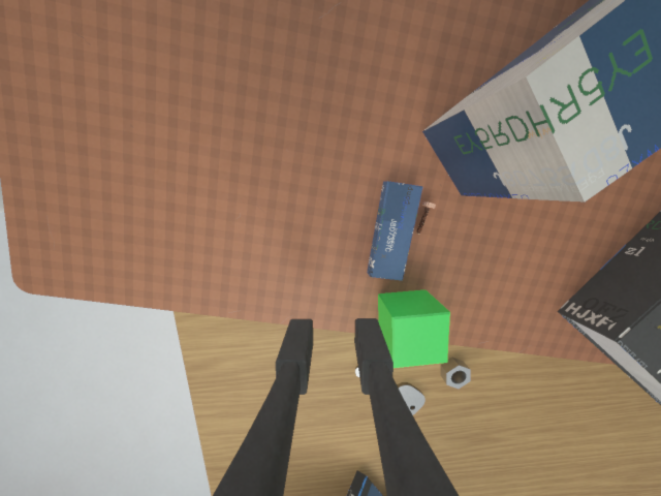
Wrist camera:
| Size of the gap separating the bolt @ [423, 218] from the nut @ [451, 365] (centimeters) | 9.1cm |
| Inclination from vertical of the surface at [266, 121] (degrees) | 90° |
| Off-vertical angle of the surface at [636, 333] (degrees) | 89° |
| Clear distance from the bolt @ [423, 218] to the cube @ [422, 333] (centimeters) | 3.6cm |
